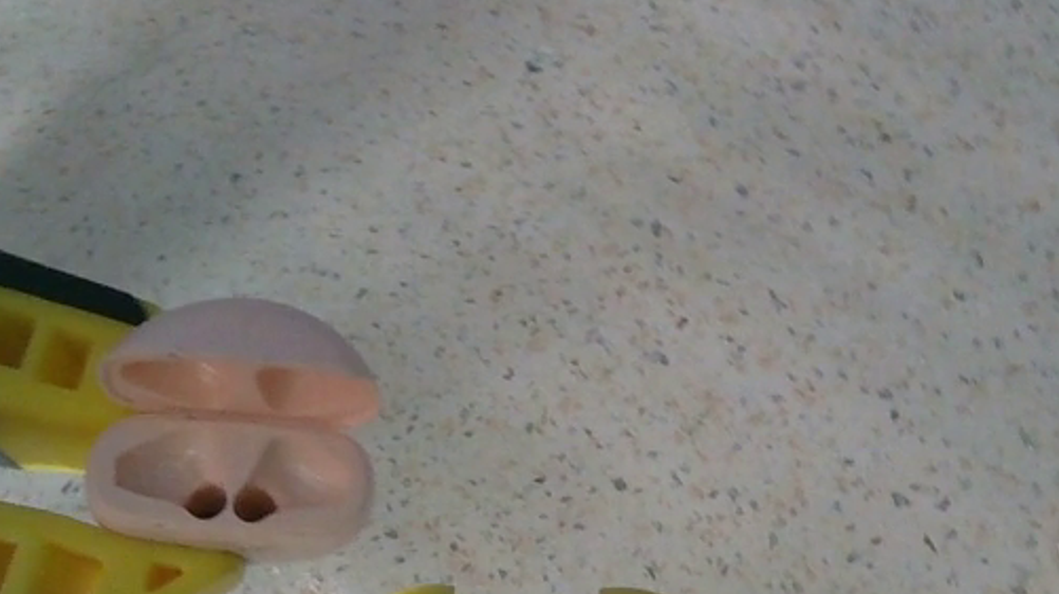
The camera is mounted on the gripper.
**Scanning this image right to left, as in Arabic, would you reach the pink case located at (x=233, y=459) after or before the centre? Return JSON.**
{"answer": "after"}

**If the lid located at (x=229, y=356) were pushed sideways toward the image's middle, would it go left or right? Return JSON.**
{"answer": "right"}

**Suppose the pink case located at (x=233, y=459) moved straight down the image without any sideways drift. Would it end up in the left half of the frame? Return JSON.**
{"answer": "yes"}

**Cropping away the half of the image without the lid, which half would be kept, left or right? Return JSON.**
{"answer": "left"}

